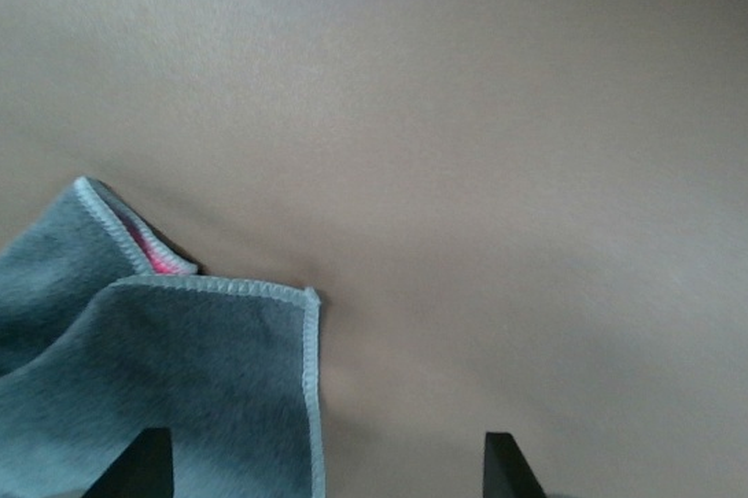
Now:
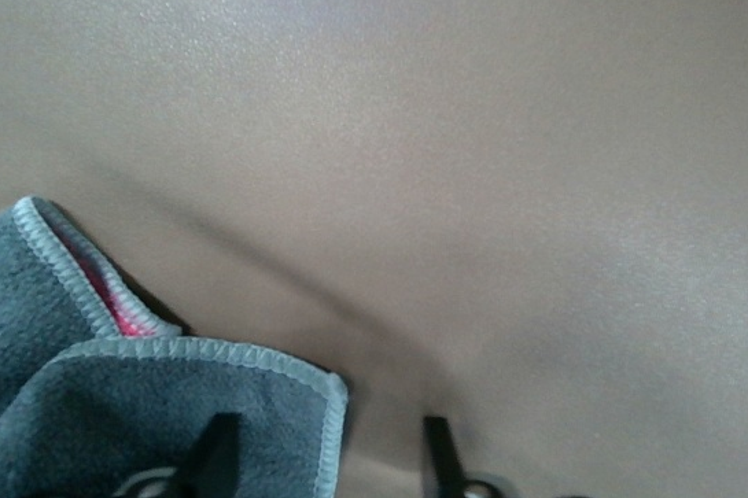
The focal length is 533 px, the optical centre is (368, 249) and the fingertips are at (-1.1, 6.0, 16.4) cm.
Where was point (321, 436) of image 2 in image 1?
[302, 335]
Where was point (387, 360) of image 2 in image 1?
[349, 283]
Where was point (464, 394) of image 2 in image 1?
[405, 302]
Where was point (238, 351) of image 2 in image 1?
[235, 285]
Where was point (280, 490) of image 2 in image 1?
[276, 375]
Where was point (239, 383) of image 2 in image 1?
[239, 308]
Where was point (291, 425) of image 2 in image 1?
[279, 336]
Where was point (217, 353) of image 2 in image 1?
[220, 287]
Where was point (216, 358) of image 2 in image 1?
[219, 290]
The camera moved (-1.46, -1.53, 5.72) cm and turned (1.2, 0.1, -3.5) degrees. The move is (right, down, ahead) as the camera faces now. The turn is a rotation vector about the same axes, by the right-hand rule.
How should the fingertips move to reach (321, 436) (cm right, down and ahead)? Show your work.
In image 1: (302, 335)
Lens distortion: small
With the camera's turn undone = (302, 335) rotated by (-1.2, -0.1, 3.5) degrees = (295, 342)
Shift in y = 342 - 436 = -94 px
Pixels from centre = 342 - 249 = 93 px
Depth = (focal length * move down - pixels from centre * move ahead) / shift = (533 * (-1.53) - 93 * 5.72) / (-94) = (-815.49 - 531.96) / (-94) = -1347.45 / (-94) = 14.3 cm
Right of the camera = (x - centre x) * depth / focal length = (321 - 368) * 14.3 / 533 = -1.3 cm
Down from the camera = (y - centre y) * depth / focal length = (436 - 249) * 14.3 / 533 = 5.0 cm
Offset = (right, down, depth) - fingertips = (-1.3, 5.0, 14.3) - (-1.1, 6.0, 16.4) = (-0.2, -1.0, -2.1) cm
Between the fingers? maybe
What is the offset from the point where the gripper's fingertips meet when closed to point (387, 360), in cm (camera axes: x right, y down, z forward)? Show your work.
In image 1: (349, 283)
Lens distortion: small
With the camera's turn undone = (349, 283) rotated by (-1.2, -0.1, 3.5) degrees = (346, 293)
Shift in y = 293 - 360 = -67 px
Pixels from centre = 293 - 249 = 44 px
Depth = (focal length * move down - pixels from centre * move ahead) / shift = (533 * (-1.53) - 44 * 5.72) / (-67) = (-815.49 - 251.68) / (-67) = -1067.17 / (-67) = 15.9 cm
Right of the camera = (x - centre x) * depth / focal length = (387 - 368) * 15.9 / 533 = 0.6 cm
Down from the camera = (y - centre y) * depth / focal length = (360 - 249) * 15.9 / 533 = 3.3 cm
Offset = (right, down, depth) - fingertips = (0.6, 3.3, 15.9) - (-1.1, 6.0, 16.4) = (1.7, -2.7, -0.5) cm
Between the fingers? no
